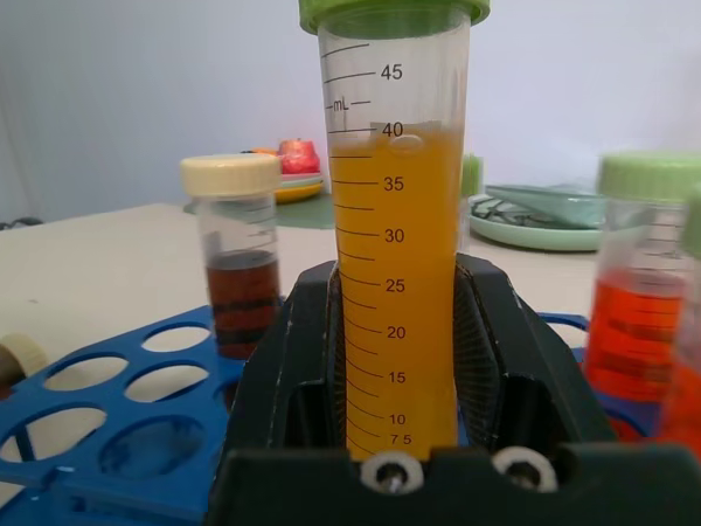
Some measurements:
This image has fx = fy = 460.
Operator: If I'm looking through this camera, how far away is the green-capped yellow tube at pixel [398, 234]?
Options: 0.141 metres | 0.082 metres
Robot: 0.082 metres
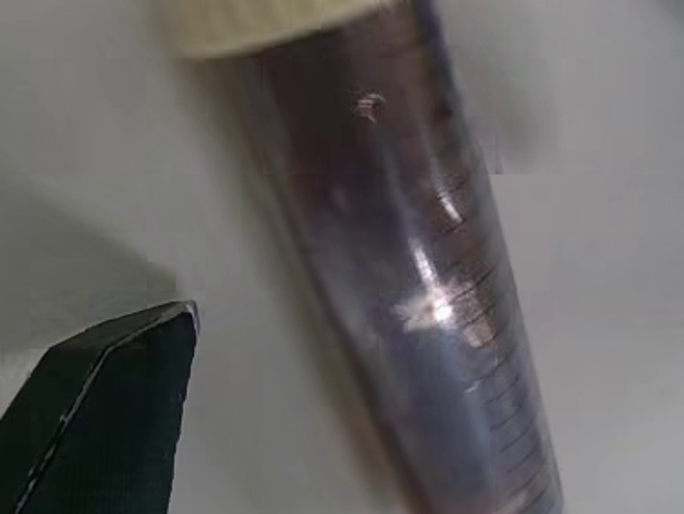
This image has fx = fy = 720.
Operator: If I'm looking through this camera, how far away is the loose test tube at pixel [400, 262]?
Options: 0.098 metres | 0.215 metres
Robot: 0.098 metres
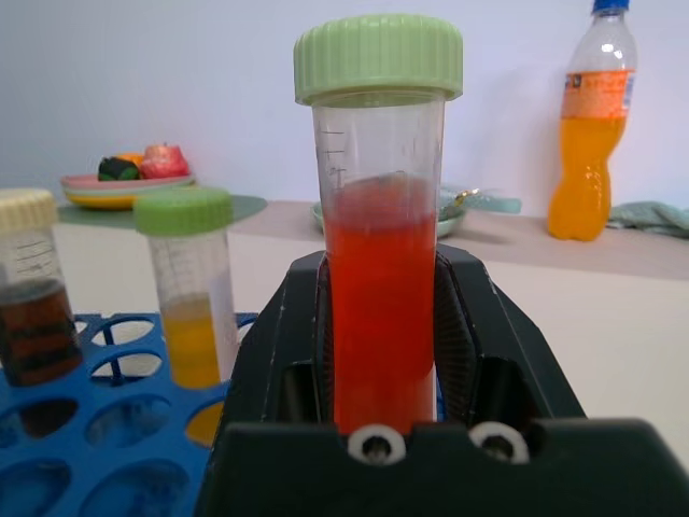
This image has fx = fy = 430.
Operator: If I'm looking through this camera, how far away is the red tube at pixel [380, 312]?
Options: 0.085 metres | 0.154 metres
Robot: 0.085 metres
